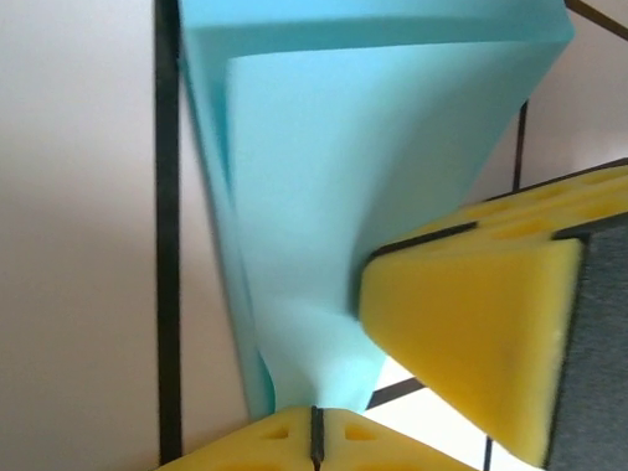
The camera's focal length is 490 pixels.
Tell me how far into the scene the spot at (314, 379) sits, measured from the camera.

About 9.5 cm from the camera.

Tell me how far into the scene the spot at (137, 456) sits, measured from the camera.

About 7.4 cm from the camera.

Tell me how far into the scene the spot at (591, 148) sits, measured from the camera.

About 16.4 cm from the camera.

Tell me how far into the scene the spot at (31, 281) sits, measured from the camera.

About 6.2 cm from the camera.

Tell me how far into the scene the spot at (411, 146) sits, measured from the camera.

About 10.2 cm from the camera.

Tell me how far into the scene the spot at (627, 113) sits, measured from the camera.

About 18.0 cm from the camera.

